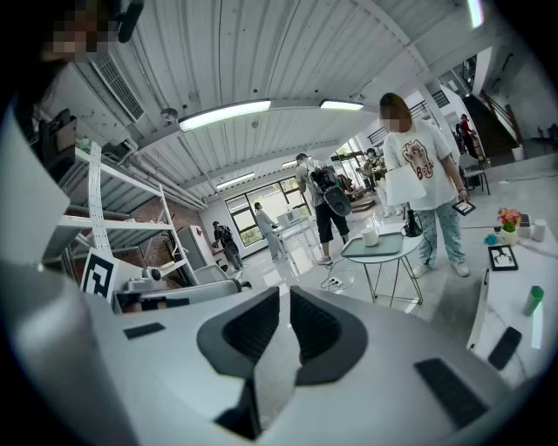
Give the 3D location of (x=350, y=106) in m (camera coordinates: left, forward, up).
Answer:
(-1.380, 1.936, 2.300)

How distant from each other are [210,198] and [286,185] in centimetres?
277.5

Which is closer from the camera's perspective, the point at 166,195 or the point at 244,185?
the point at 166,195

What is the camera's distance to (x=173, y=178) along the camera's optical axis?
2.50 m

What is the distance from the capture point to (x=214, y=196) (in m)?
4.36

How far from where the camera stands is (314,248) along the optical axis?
296.2cm

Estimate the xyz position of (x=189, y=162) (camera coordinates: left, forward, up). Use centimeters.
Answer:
(198.4, 236.1, 128.6)

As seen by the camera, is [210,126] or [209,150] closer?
[210,126]

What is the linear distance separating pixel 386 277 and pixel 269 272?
2.15m

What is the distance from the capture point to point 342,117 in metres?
2.79

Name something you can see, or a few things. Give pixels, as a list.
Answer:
- white shirt (421,160)

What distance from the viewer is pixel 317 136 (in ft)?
11.70

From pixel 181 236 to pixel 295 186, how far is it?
12.613 feet

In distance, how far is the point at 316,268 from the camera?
6.918 ft

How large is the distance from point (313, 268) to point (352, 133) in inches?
186.32

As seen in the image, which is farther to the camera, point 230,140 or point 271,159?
point 271,159

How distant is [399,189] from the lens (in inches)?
19.16

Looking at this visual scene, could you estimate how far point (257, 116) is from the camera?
6.558 feet
